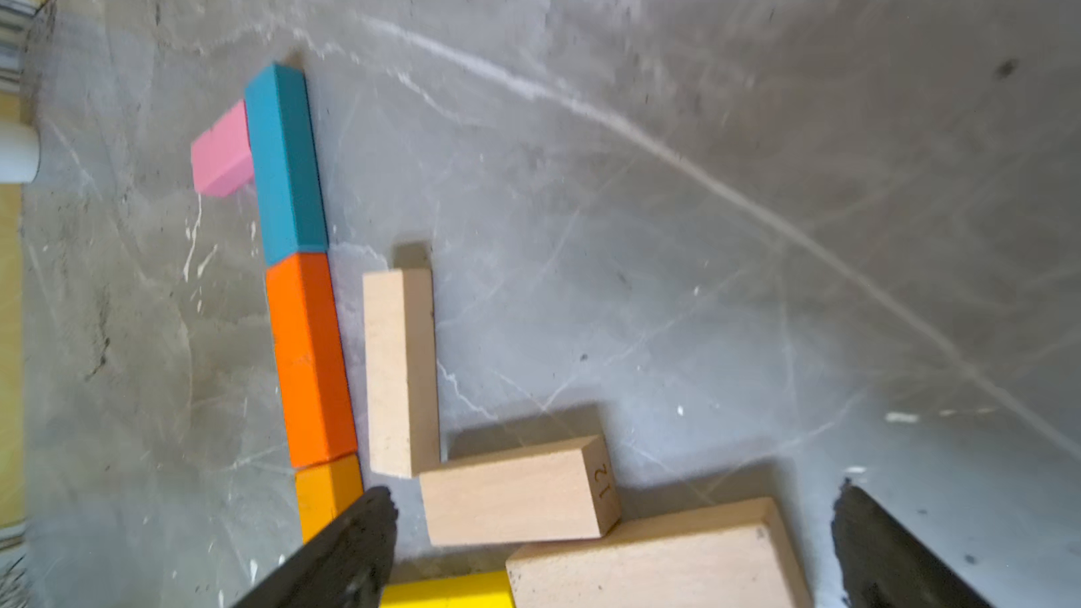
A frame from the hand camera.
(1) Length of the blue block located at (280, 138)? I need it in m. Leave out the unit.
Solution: 0.092
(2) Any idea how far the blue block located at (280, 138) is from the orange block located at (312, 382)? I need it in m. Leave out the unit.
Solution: 0.112
